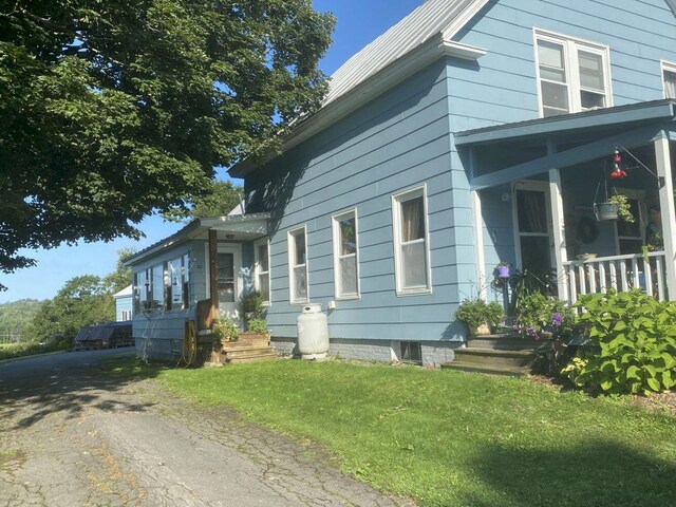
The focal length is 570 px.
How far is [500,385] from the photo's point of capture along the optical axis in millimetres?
6871

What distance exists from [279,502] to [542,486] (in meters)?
1.91

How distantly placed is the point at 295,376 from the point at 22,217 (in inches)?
198

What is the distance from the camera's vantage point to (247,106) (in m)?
12.1

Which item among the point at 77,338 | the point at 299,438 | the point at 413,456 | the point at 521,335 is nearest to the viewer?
the point at 413,456

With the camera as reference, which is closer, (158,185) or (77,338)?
(158,185)

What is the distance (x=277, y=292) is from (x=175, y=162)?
5601 millimetres

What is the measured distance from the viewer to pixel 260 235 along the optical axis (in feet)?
48.9

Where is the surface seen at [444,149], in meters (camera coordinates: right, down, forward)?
(1.67, -1.64, 8.94)

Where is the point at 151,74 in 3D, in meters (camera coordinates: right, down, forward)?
(-2.89, -2.78, 8.81)

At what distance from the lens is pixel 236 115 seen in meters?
11.3

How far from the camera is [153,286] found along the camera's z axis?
1911 centimetres

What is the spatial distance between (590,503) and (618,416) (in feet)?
6.02

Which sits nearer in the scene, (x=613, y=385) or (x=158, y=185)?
(x=613, y=385)

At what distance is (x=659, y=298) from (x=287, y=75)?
9.14 m

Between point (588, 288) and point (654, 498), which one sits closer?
point (654, 498)

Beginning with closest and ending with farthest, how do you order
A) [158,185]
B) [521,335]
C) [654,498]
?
[654,498], [521,335], [158,185]

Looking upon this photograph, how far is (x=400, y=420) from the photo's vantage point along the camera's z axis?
600 cm

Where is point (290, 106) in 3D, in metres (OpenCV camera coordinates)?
(-1.03, -3.24, 12.50)

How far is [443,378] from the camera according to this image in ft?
25.1

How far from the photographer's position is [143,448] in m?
5.74

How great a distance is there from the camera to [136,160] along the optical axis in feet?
29.5

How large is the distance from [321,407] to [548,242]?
16.4 ft
